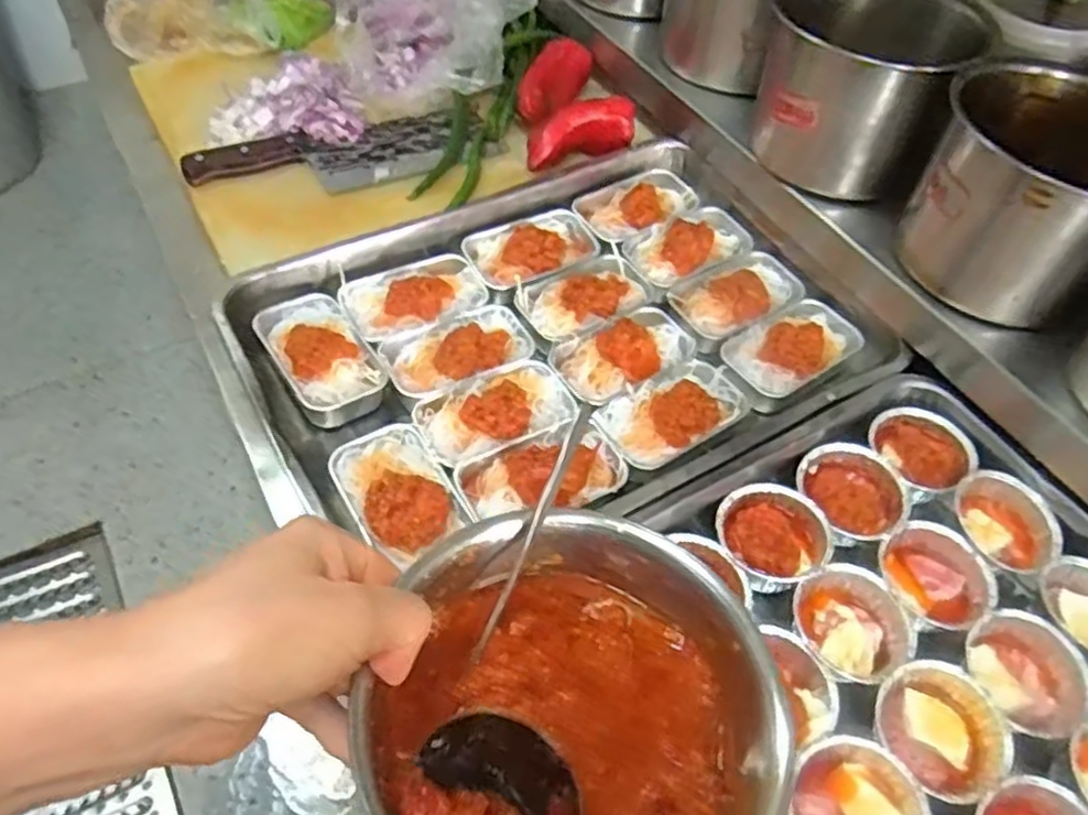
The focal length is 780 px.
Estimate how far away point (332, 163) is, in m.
0.773
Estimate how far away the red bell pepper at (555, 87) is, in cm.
85.1
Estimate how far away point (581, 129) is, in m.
0.774
